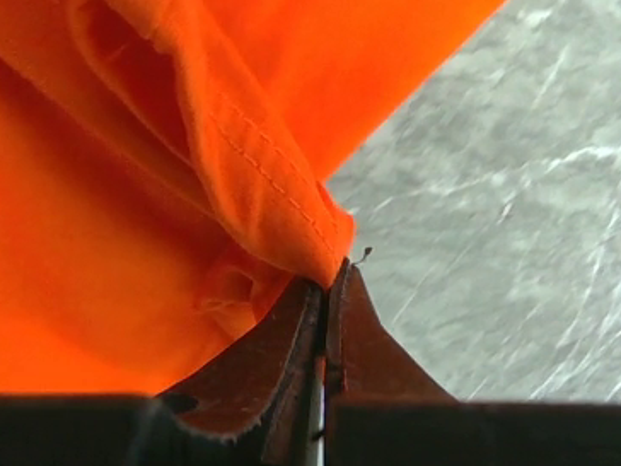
Along the viewing direction, how far away is the point at (x=543, y=345), in metres? A rough figure will do. Format: JSON -> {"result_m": 0.36}
Which is the more faraway one, the point at (x=533, y=151) or the point at (x=314, y=34)? Format: JSON -> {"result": "point at (x=533, y=151)"}
distance the point at (x=123, y=332) and the point at (x=533, y=151)
Use metres. A rough figure will do. Format: JSON -> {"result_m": 0.18}
i need the depth for the point at (x=355, y=193)
Use metres. A rough figure will do. Format: JSON -> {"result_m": 0.23}
